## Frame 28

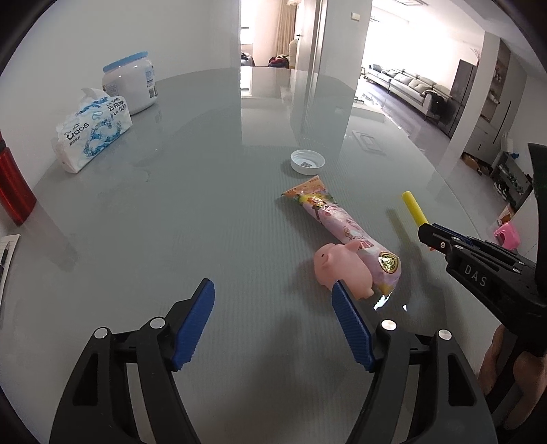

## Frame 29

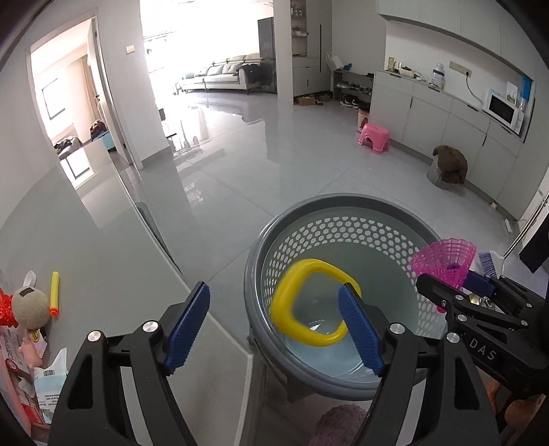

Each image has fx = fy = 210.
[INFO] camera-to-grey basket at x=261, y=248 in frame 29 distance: 234 millimeters
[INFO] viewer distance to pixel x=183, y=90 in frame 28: 480 millimeters
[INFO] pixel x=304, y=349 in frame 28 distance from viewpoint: 121 millimeters
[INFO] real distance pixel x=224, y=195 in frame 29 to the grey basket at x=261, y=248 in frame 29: 1296 millimeters
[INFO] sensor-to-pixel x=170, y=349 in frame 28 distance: 60 millimeters
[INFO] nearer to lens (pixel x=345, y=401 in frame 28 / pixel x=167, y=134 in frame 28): Pixel x=345, y=401 in frame 28
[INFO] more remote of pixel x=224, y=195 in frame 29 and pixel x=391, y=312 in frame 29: Pixel x=224, y=195 in frame 29
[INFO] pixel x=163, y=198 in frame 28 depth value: 198 millimeters
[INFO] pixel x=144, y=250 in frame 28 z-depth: 159 millimeters
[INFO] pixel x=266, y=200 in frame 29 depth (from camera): 1399 millimeters
